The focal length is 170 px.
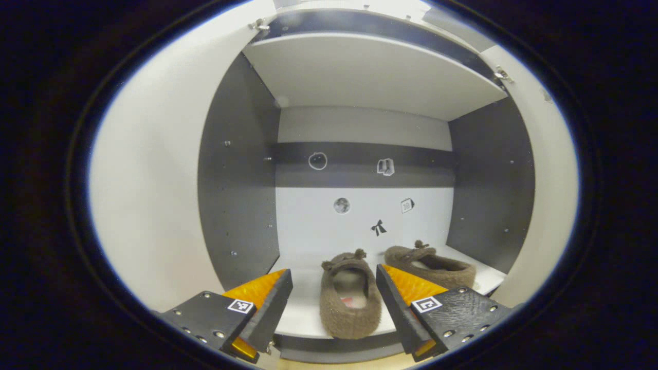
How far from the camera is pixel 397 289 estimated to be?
97 mm

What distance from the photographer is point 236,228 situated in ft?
0.64

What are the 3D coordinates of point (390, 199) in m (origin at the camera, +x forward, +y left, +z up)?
(0.401, -0.159, -0.034)

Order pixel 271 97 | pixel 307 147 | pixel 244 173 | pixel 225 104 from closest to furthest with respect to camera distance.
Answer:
1. pixel 225 104
2. pixel 244 173
3. pixel 271 97
4. pixel 307 147

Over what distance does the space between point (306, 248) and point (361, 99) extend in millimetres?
452

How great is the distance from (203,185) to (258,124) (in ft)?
0.61

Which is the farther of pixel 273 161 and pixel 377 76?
pixel 273 161

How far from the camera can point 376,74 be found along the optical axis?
0.23 m

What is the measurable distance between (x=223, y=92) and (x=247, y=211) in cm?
20.0

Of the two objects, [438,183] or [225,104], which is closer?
[225,104]

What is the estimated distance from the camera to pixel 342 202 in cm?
39.9

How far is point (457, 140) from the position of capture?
0.36 meters

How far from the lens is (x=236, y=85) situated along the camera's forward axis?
0.15m

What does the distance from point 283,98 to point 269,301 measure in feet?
1.39

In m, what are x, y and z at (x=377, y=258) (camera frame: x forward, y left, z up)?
(0.382, -0.127, -0.213)

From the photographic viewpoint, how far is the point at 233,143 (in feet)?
0.61

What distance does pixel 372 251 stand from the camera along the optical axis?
1.342 ft

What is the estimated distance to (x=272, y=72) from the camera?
0.22 metres

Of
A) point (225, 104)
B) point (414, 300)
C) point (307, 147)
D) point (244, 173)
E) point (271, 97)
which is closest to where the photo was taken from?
point (414, 300)

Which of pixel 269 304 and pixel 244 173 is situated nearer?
pixel 269 304

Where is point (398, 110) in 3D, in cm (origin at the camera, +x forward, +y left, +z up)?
(37.7, -19.2, 24.1)

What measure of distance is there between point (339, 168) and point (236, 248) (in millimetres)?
295
